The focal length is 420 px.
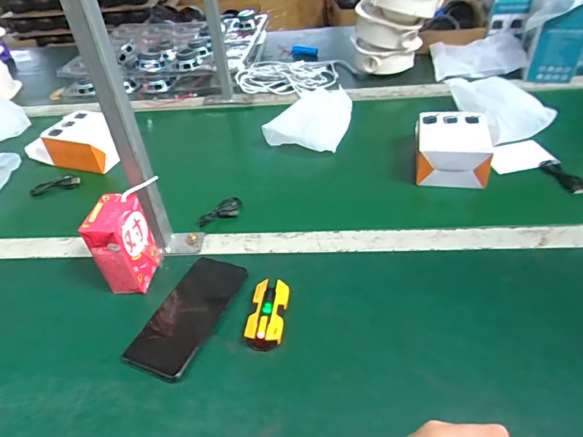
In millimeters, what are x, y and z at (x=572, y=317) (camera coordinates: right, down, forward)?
(304, 107, 451)

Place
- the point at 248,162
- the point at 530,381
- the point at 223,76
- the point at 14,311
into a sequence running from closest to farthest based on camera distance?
the point at 530,381, the point at 14,311, the point at 223,76, the point at 248,162

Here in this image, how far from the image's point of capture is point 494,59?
892 mm

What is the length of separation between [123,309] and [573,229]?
573mm

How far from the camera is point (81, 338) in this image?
0.486 m

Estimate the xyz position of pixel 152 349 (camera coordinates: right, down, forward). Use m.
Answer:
(-0.146, 0.137, 0.438)

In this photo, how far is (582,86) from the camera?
2.900 feet

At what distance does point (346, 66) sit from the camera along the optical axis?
3.290 ft

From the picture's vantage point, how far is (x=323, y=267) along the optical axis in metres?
0.525

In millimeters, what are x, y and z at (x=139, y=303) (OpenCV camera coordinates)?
(-183, 103, 501)

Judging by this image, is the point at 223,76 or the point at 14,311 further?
the point at 223,76

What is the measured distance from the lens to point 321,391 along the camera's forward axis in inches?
16.06

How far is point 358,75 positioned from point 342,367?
2.479 ft

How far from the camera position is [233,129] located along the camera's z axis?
3.222 ft

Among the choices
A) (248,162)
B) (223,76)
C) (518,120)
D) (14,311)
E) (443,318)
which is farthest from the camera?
(248,162)

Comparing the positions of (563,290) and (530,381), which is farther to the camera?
(563,290)

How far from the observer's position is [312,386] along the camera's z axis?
41.3 centimetres

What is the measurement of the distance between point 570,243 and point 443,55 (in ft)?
1.947

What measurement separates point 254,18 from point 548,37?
72.4 cm

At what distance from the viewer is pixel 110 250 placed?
18.12 inches

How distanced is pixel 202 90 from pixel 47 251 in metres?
0.545

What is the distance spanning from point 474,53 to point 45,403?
3.254 ft

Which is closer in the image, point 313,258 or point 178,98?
point 313,258
